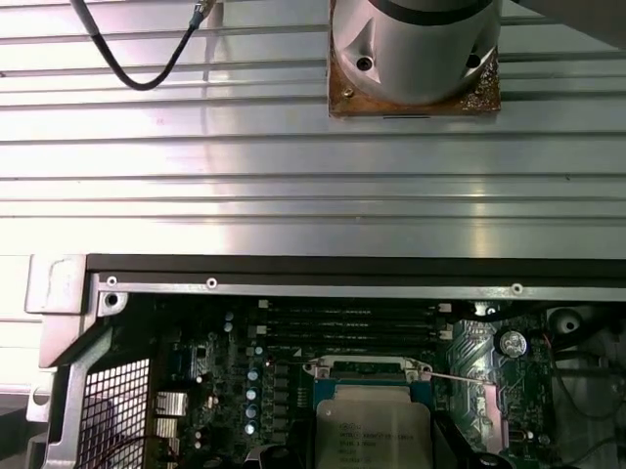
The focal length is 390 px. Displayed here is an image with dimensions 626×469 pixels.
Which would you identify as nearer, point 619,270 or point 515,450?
point 619,270

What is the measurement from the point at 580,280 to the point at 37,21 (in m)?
0.53

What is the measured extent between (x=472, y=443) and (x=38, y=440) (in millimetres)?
332

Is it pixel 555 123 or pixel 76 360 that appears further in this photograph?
pixel 555 123

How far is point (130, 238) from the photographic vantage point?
0.35 meters

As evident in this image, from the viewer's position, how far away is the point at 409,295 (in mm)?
172

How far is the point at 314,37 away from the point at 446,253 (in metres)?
0.24

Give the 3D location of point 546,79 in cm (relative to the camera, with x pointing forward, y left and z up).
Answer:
(35.4, -21.6, 14.9)

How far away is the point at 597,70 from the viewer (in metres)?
0.35

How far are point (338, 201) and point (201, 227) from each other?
12.8cm

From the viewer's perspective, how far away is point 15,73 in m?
0.40

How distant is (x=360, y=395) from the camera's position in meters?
0.14

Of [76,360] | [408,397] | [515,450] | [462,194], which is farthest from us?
[462,194]

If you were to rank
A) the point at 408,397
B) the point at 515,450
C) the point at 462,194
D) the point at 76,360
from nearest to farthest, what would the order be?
the point at 408,397 → the point at 76,360 → the point at 515,450 → the point at 462,194

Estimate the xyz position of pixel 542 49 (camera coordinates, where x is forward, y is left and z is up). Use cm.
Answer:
(35.8, -21.5, 17.9)

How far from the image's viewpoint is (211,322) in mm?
321

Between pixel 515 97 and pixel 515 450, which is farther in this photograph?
pixel 515 97

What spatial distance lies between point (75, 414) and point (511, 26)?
0.46 metres

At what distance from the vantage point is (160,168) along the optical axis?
362 mm

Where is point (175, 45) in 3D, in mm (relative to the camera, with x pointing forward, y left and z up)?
(383, 136, 195)

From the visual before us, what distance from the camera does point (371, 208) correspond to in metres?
0.35

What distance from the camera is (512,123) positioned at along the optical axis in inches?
13.79

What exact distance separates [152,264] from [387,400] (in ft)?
0.39
